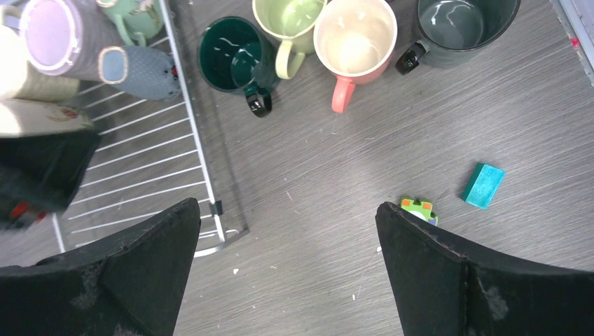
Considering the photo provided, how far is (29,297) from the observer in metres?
0.053

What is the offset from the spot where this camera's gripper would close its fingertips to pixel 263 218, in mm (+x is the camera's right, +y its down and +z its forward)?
(-43, 52, 309)

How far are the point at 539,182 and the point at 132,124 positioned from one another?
593mm

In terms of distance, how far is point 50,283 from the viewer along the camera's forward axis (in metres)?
0.057

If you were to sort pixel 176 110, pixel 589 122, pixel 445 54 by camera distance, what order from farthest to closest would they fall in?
pixel 176 110
pixel 589 122
pixel 445 54

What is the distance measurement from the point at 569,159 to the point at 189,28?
1.755 feet

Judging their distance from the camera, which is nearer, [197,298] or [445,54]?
[445,54]

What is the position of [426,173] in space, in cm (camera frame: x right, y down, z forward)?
(17.2, 0.2, 39.0)

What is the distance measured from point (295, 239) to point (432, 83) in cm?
28.1

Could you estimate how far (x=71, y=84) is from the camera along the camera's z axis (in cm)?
46.2

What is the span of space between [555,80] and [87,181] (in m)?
0.717

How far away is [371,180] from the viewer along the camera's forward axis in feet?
1.345

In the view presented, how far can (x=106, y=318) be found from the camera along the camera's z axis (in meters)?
0.075

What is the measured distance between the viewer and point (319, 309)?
44.8 cm

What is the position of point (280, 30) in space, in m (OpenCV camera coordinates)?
(-0.017, -0.189, 0.404)

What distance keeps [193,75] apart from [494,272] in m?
0.481

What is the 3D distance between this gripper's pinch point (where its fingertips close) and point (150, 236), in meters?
0.067

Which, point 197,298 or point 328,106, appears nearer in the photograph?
point 328,106

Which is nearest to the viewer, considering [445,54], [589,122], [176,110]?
[445,54]

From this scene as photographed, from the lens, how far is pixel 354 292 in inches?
16.96

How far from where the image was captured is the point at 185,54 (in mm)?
469

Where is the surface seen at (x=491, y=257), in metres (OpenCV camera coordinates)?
(0.053, 0.023, 0.080)

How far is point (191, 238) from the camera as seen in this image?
5.40 inches

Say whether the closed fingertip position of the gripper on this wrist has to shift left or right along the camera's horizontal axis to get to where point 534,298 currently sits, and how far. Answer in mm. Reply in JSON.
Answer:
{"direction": "right", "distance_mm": 46}

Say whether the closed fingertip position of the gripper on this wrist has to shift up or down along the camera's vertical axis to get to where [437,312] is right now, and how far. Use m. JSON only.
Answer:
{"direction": "down", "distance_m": 0.024}

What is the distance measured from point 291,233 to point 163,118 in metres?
0.276

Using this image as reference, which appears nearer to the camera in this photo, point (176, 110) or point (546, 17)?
point (546, 17)
